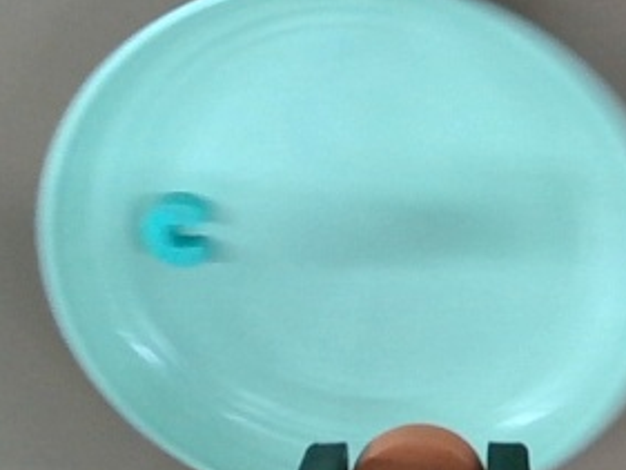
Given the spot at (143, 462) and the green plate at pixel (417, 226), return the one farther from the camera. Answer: That would be the spot at (143, 462).
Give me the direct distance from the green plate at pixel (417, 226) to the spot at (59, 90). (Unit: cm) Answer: approx 12.4 cm
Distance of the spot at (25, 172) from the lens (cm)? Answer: I'd say 31.2 cm.
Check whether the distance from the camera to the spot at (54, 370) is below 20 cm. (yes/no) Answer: No.
